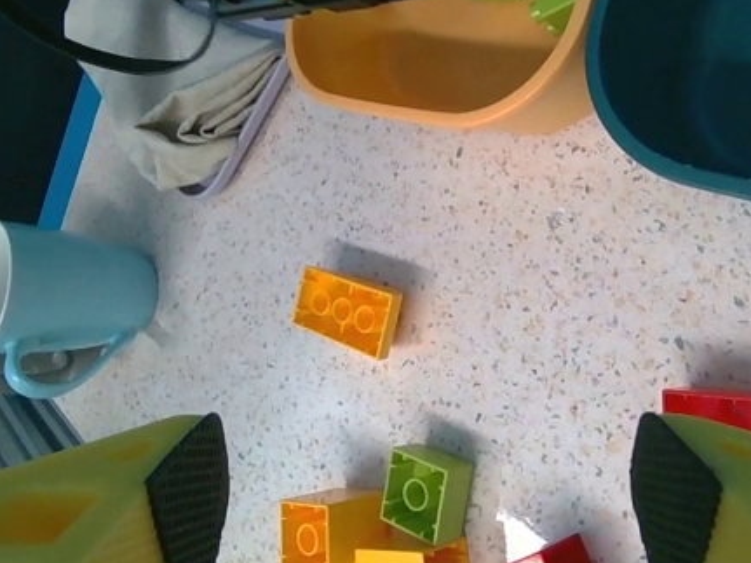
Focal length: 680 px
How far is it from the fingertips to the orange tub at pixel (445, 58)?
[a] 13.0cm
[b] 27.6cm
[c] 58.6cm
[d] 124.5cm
[b]
